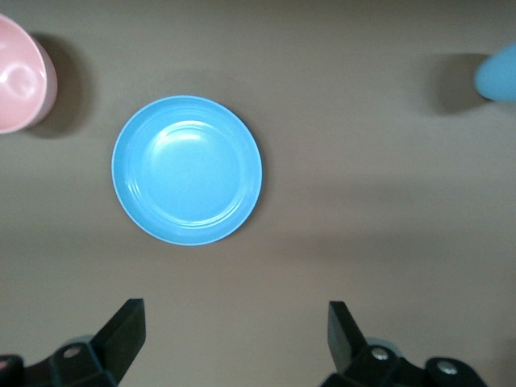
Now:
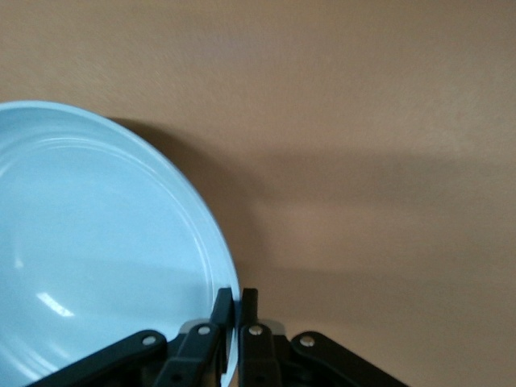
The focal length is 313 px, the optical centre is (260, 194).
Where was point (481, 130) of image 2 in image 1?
[353, 94]
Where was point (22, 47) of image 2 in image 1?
[158, 75]
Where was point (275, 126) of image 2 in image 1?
[265, 100]
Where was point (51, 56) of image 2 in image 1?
[170, 78]
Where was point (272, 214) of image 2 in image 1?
[267, 139]
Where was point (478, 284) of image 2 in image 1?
[364, 165]
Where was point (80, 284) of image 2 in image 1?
[183, 178]
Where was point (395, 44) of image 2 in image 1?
[312, 62]
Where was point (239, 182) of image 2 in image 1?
[251, 126]
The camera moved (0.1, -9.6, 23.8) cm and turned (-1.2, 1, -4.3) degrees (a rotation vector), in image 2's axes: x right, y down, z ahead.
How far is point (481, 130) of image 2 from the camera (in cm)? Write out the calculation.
Same point in image 1: (353, 94)
Lens distortion: small
With the camera's turn undone = (353, 94) rotated by (1.2, -1, 4.3) degrees = (355, 94)
Disparity in x = 355 - 481 = -126 px
Pixels from centre = 355 - 260 = 95 px
Depth = (focal length * move right - pixels from centre * move ahead) / disparity = (313 * 0.1 - 95 * 23.8) / (-126) = (31.3 - 2261) / (-126) = -2229.7 / (-126) = 17.7 cm
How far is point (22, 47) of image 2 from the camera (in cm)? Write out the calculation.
Same point in image 1: (158, 75)
Lens distortion: small
With the camera's turn undone = (158, 75) rotated by (1.2, -1, 4.3) degrees = (161, 59)
Disparity in x = 161 - 22 = 139 px
Pixels from centre = 161 - 260 = -99 px
Depth = (focal length * move right - pixels from centre * move ahead) / disparity = (313 * 0.1 - (-99) * 23.8) / 139 = (31.3 - (-2356.2)) / 139 = 2387.5 / 139 = 17.2 cm
